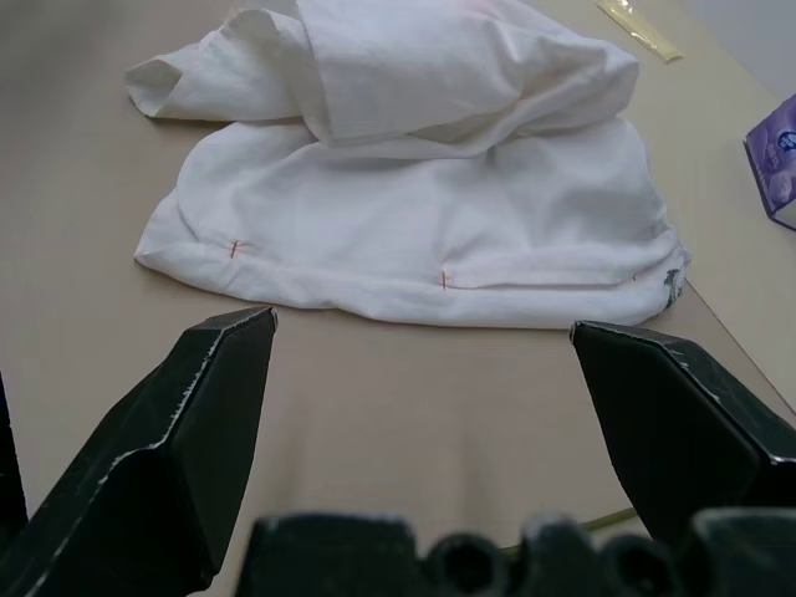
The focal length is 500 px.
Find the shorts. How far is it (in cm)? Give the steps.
Position in the image: (411, 187)
Edge pixels: (183, 164), (648, 164)
Size in pixels = 648 - 183 = 465 px
True size ≈ 27.0 cm
Depth = focal length × true size / size in pixels = 500 × 27.0 / 465 = 29.0 cm
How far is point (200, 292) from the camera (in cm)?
21.6
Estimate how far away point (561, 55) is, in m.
0.281
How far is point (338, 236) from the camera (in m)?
0.249
